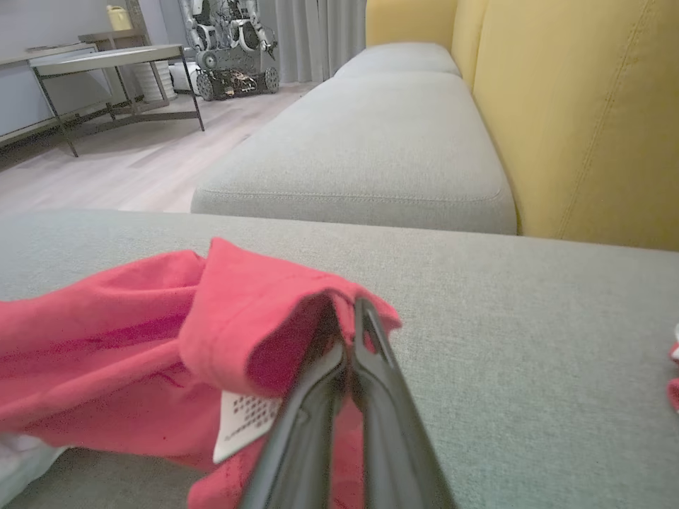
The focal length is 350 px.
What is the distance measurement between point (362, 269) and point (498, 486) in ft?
0.62

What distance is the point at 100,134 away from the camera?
236.2cm

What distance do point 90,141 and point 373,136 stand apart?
2296mm

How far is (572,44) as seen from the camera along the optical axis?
0.45m

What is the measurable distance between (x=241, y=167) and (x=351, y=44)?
3260mm

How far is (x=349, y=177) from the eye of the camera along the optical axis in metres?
0.57

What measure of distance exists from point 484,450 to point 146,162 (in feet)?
6.70

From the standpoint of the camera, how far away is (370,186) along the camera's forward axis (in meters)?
0.56

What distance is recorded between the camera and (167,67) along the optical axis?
315.5 cm

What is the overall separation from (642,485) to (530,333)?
101 millimetres

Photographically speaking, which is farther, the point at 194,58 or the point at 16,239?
the point at 194,58

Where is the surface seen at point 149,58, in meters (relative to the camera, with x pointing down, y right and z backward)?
(-1.032, -0.999, -1.897)

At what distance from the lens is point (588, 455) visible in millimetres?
163

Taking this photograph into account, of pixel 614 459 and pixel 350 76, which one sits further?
pixel 350 76

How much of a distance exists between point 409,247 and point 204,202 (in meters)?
0.41

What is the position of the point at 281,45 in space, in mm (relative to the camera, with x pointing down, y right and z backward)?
(-1988, -548, -3463)

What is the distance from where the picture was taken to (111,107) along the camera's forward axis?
258.0 centimetres

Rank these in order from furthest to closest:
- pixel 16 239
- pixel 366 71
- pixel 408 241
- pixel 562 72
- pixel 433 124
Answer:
pixel 366 71
pixel 433 124
pixel 562 72
pixel 16 239
pixel 408 241

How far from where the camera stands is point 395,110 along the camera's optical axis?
84.9 centimetres

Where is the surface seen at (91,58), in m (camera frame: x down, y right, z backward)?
(-0.962, -1.214, -1.751)

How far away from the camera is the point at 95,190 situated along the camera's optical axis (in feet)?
5.09

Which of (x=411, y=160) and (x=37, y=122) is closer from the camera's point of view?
(x=411, y=160)

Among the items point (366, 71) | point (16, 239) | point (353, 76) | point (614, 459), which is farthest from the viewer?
point (366, 71)
